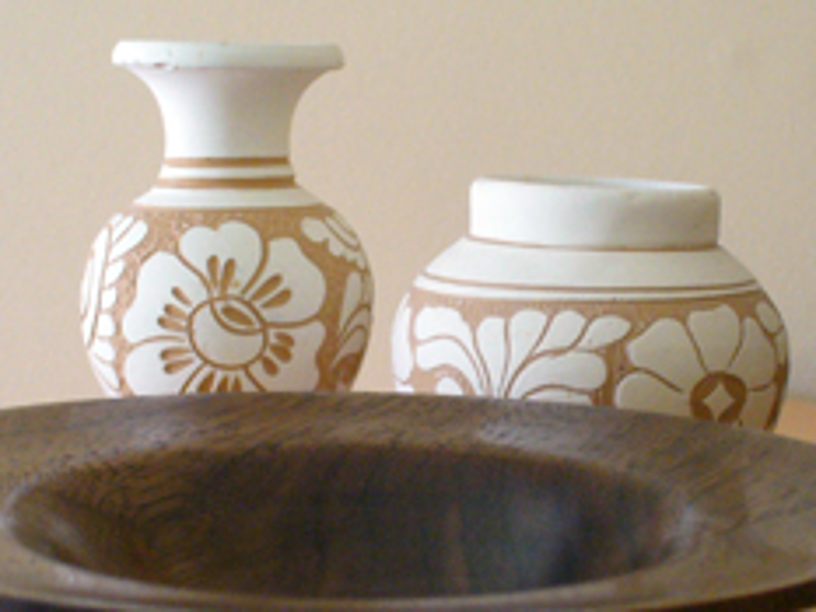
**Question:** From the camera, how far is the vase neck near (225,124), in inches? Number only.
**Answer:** 25.0

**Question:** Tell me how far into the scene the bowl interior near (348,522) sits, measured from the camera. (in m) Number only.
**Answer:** 0.488

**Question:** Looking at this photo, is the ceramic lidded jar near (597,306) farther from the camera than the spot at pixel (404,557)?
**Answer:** yep

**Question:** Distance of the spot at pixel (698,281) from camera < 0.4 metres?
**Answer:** nope

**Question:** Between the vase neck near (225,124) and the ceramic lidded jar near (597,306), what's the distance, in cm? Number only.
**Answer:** 12.6

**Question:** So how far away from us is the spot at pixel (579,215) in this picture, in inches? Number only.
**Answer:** 22.8

